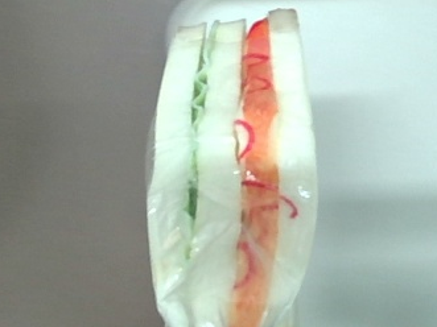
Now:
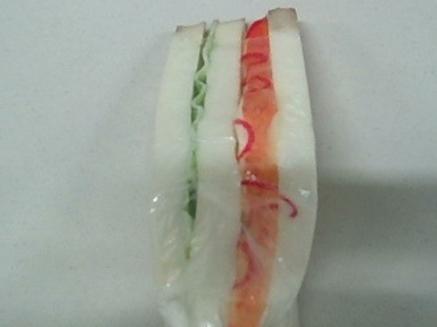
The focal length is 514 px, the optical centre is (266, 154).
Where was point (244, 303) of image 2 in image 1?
moved
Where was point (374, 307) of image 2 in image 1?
out of view
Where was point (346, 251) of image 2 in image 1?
out of view
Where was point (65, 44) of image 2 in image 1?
[349, 125]
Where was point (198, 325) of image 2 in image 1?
moved
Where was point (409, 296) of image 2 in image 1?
out of view
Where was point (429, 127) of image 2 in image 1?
out of view
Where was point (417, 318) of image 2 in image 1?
out of view
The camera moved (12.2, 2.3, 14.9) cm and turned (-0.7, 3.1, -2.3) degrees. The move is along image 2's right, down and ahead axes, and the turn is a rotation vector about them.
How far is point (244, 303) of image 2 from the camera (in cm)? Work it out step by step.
In image 1: it moved, so can't triangulate
Depth ~ 12.7 cm
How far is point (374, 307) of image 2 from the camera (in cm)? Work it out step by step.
In image 1: out of view, so can't triangulate
Depth ~ 22.5 cm
